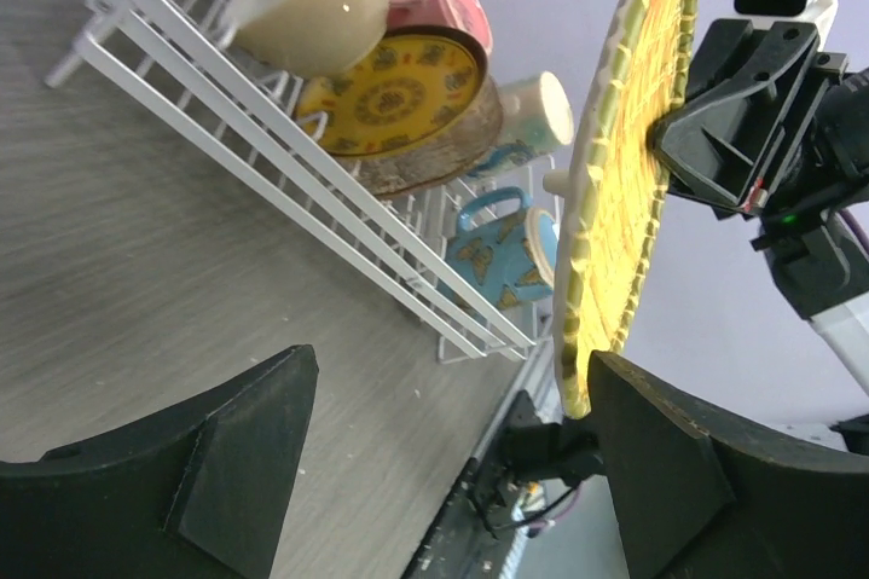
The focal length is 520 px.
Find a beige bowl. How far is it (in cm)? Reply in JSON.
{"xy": [310, 36], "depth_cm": 29.9}
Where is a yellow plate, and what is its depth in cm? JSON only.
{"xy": [395, 102], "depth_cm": 38.7}
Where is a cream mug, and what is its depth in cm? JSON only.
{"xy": [538, 129], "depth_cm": 49.7}
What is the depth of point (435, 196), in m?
0.55
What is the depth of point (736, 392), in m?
0.81
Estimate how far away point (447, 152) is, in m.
0.36
